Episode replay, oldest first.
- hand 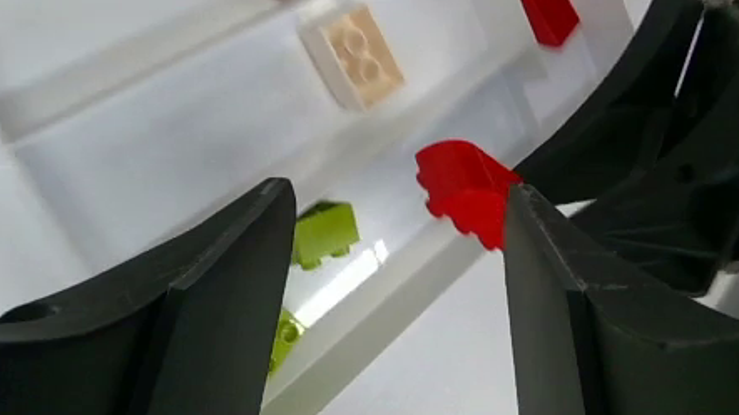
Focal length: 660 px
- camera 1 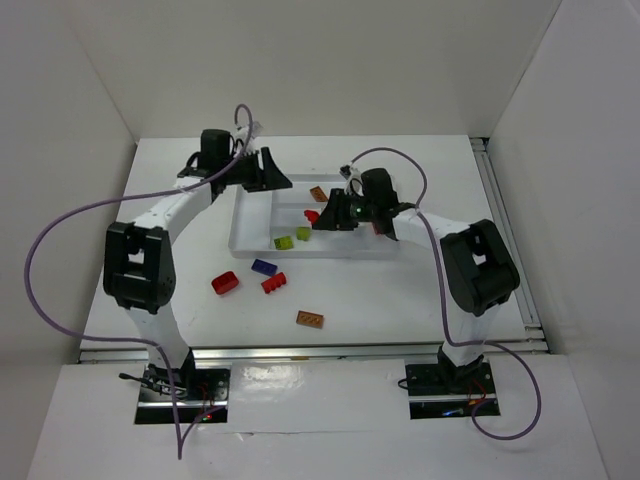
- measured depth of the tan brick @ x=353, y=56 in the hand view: 323mm
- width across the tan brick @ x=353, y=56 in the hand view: 36mm
